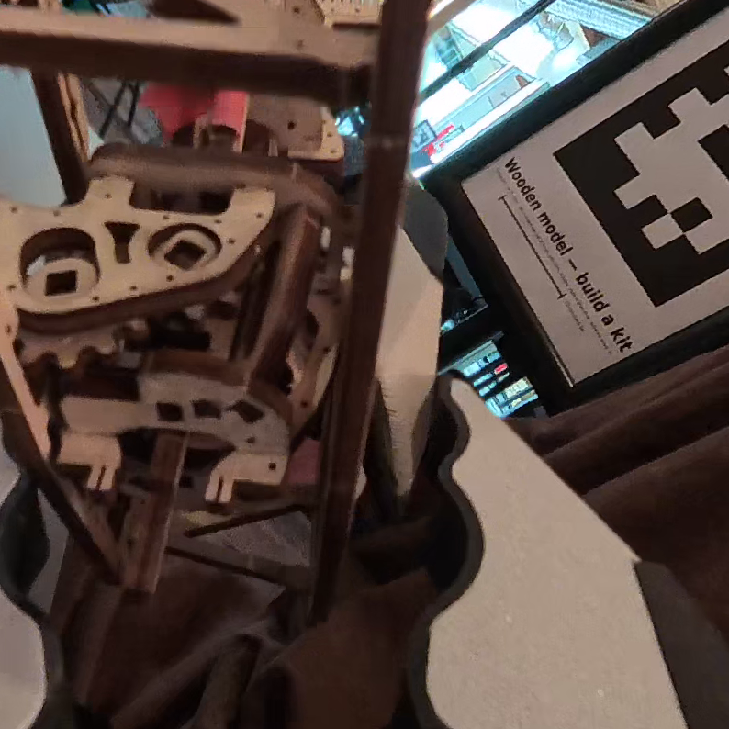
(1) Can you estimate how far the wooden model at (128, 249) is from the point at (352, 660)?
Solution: 8.8 inches
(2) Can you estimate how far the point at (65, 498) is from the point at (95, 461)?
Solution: 0.3 inches
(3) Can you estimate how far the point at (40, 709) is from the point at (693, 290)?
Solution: 21.1 inches
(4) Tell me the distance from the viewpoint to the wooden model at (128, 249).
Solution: 3.6 inches
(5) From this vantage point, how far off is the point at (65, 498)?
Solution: 3.9 inches
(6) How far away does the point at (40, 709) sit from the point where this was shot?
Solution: 2.5 inches
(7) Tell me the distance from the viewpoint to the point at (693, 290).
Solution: 21.2 inches
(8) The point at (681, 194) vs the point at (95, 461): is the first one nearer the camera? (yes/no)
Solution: no
